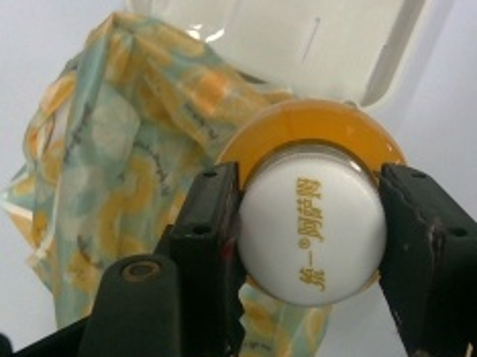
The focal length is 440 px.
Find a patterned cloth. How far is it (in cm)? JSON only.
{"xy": [111, 109], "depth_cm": 26.4}
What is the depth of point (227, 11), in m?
0.346
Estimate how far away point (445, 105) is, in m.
0.335
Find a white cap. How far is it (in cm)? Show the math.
Position in the image: (312, 235)
Edges: (241, 225), (384, 225)
Size in pixels = 384 - 241 = 143 px
True size: about 3.0 cm
Depth = focal length * true size / size in pixels = 440 * 3.0 / 143 = 9.2 cm
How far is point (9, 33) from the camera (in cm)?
37.7
